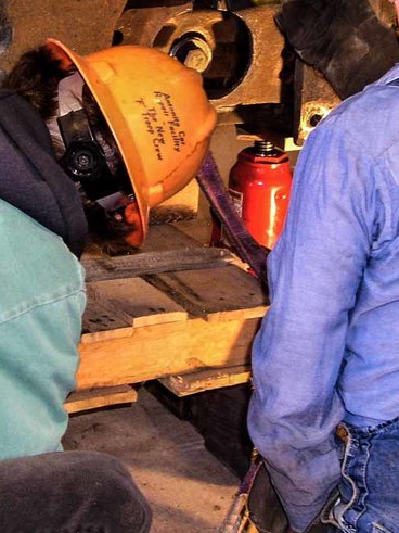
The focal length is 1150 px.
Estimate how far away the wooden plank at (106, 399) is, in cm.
272.5
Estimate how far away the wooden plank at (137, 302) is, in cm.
287.9
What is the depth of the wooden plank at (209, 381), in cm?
285.2
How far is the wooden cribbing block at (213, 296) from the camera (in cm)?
300.4
